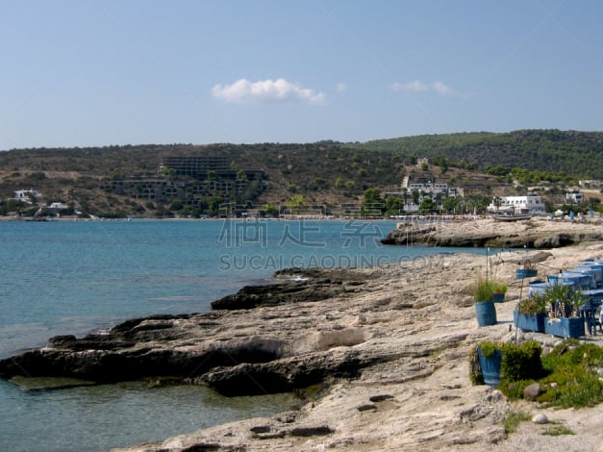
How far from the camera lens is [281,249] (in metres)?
62.9

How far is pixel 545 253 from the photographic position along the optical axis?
32431mm

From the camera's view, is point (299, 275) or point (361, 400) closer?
point (361, 400)

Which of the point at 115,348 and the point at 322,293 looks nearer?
the point at 115,348

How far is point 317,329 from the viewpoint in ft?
49.8

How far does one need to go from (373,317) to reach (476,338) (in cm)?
414

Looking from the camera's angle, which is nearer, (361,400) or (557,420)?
(557,420)

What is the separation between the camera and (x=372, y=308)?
18604mm

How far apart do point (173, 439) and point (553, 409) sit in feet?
14.9

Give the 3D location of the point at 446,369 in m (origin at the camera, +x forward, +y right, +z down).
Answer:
(10.88, 2.26, 2.23)

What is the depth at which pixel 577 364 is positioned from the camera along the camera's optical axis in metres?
8.94

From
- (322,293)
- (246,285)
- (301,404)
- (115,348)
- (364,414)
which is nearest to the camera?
(364,414)

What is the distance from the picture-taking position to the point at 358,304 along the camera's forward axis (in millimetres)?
19540

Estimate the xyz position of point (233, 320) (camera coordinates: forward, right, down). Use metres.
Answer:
(17.31, -1.66, 2.31)

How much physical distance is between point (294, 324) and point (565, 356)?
767 centimetres

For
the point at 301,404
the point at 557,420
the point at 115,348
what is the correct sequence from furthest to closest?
1. the point at 115,348
2. the point at 301,404
3. the point at 557,420

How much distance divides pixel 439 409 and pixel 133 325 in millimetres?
11138

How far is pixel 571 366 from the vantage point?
8868mm

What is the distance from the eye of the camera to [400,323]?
15005mm

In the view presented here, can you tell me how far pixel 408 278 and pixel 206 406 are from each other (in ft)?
54.6

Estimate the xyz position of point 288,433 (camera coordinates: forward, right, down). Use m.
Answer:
(8.53, -0.16, 2.51)

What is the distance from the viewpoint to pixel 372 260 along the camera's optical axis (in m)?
44.8

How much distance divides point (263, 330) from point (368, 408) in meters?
6.07
